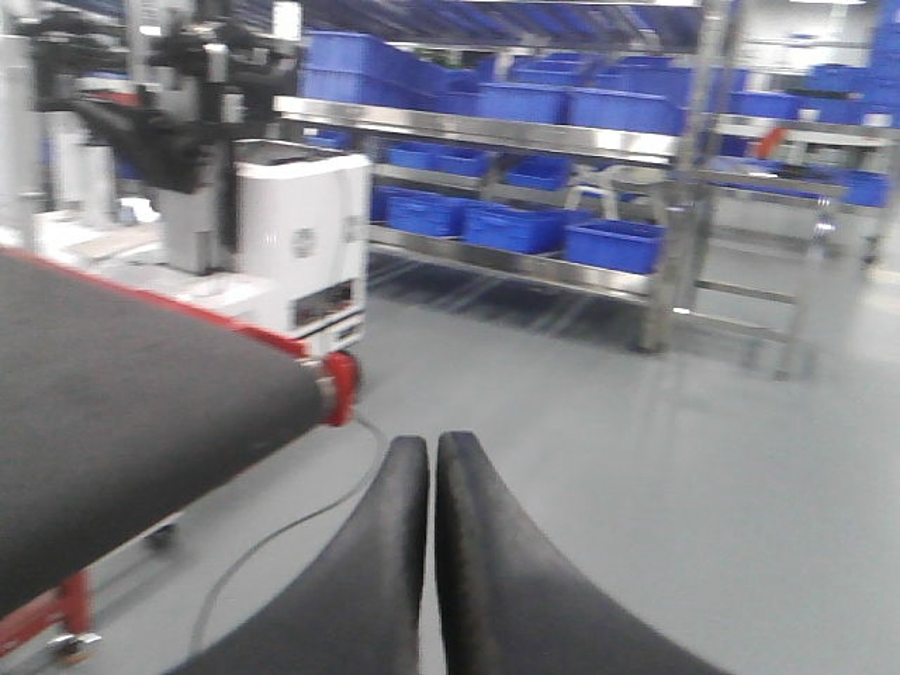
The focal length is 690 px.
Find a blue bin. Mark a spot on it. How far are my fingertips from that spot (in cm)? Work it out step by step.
Where the fingertips would meet: pixel (438, 479), depth: about 12.0 cm
Blue bin: pixel (613, 245), depth: about 284.8 cm
Ahead = object depth - fingertip depth = 284.8 - 12.0 = 272.8 cm
Right of the fingertips: about 72.2 cm
Down from the fingertips: about -27.9 cm
Total distance = sqrt(ahead^2 + right^2 + down^2) = sqrt(272.8^2 + 72.2^2 + (-27.9)^2) = 283.6 cm
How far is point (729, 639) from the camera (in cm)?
149.2
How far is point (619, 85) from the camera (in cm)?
308.3
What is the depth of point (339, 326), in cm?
223.0
